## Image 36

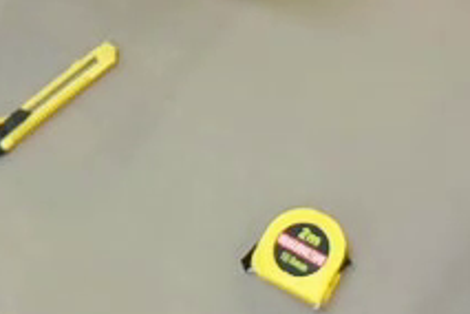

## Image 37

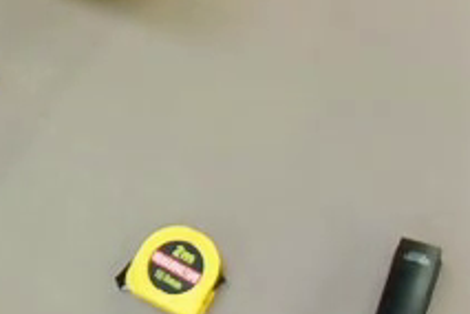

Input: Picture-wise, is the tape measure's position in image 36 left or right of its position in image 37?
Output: right
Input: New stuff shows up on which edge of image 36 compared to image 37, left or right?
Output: left
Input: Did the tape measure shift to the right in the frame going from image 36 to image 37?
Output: no
